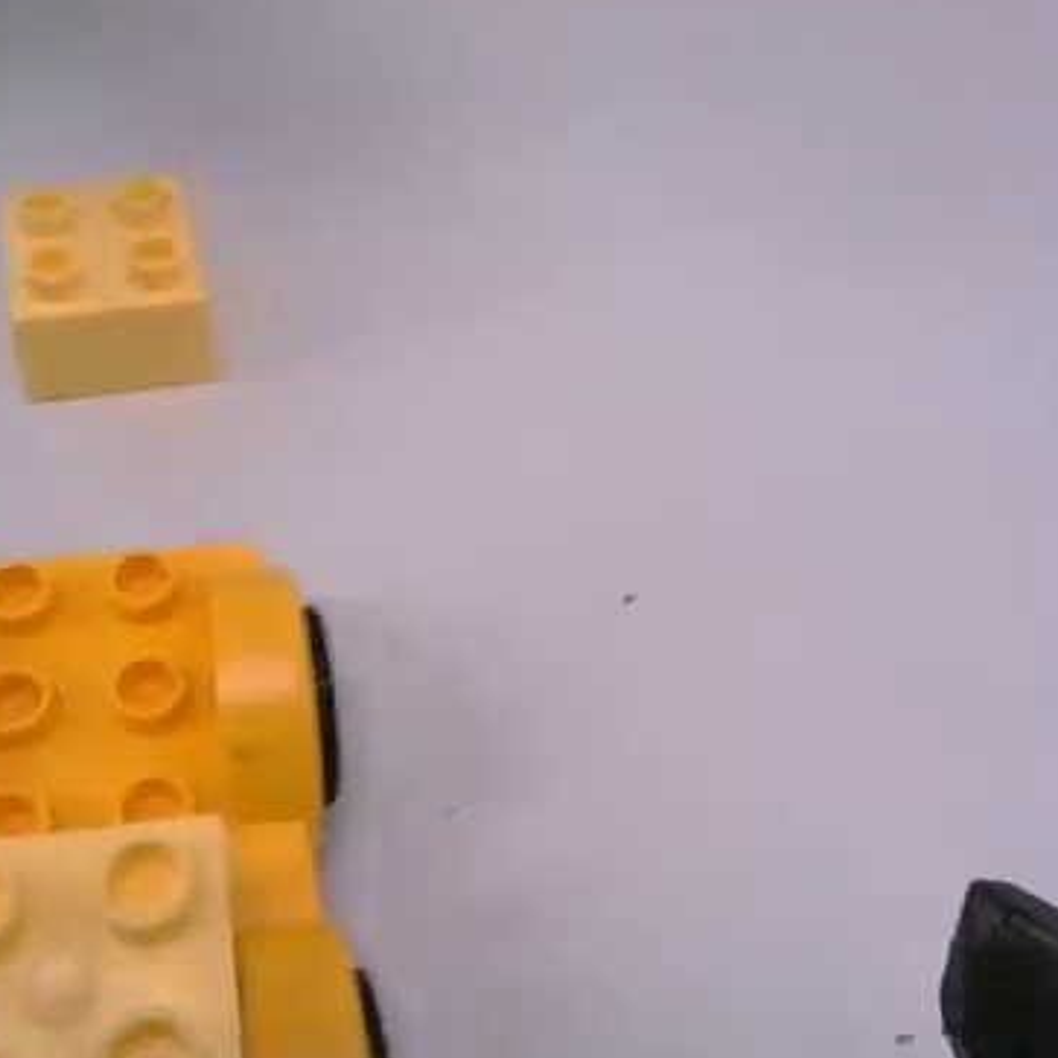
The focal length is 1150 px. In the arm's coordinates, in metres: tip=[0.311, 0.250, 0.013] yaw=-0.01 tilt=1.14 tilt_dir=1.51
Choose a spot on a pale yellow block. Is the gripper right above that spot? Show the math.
Pale yellow block: at (56, 1018)
Going straight down, the gripper lands at: (375, 1025)
Offset right in the image ≈ -0.029 m
Offset up in the image ≈ -0.001 m
Image right, in the arm's axes = (cos(yaw), sin(yaw)) = (cos(-0.01), sin(-0.01)) = (1.000, -0.010)
Image up, in the arm's axes = (-sin(yaw), cos(yaw)) = (0.010, 1.000)
Move = offset right · image right + offset up · image up = -0.029 · (1.000, -0.010) + (-0.001) · (0.010, 1.000) = (-0.029, -0.001) m
Target = tip + move = (0.311, 0.250) + (-0.029, -0.001) = (0.282, 0.249) m
Length of the move = √((-0.029)² + (-0.001)²) = 0.029 m
Lined up (within 0.02 m)? 0.029 ≥ 0.02, so no
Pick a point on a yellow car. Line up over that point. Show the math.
Yellow car: at (85, 671)
Going straight down, the gripper lands at: (375, 1025)
Offset right in the image ≈ -0.035 m
Offset up in the image ≈ 0.045 m
Image right, in the arm's axes = (cos(yaw), sin(yaw)) = (cos(-0.01), sin(-0.01)) = (1.000, -0.010)
Image up, in the arm's axes = (-sin(yaw), cos(yaw)) = (0.010, 1.000)
Move = offset right · image right + offset up · image up = -0.035 · (1.000, -0.010) + 0.045 · (0.010, 1.000) = (-0.035, 0.045) m
Target = tip + move = (0.311, 0.250) + (-0.035, 0.045) = (0.276, 0.295) m
Length of the move = √((-0.035)² + 0.045²) = 0.057 m
Lined up to begin with (within 0.02 m)? 0.057 ≥ 0.02, so no
